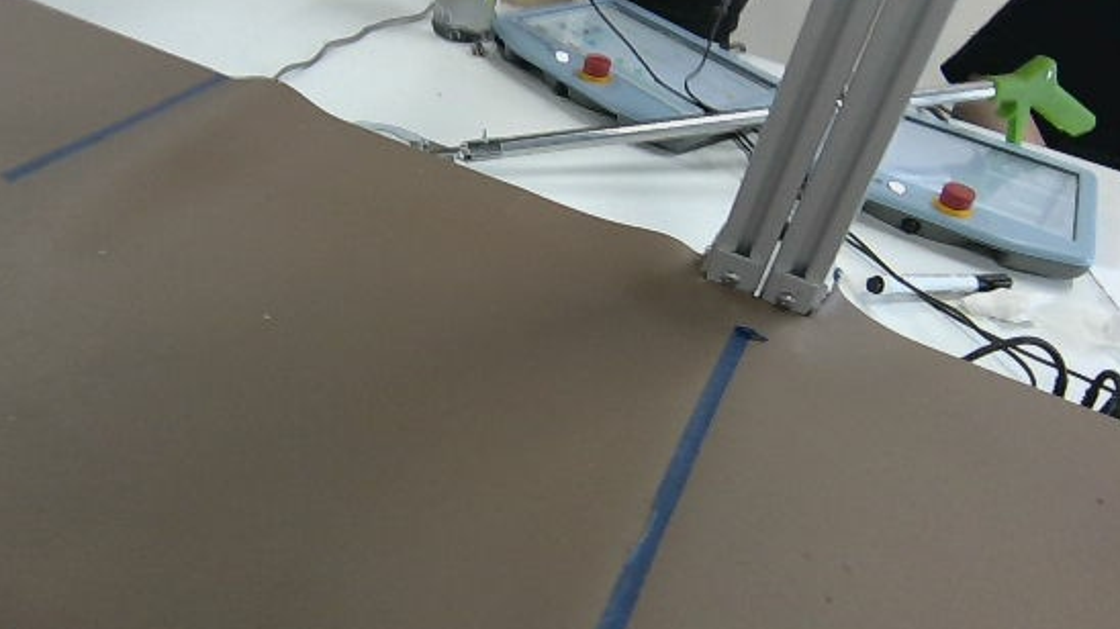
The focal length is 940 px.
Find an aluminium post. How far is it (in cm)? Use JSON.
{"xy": [863, 60], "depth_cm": 45.3}
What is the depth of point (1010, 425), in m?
0.494
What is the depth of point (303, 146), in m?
0.616
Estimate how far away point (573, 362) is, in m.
0.480
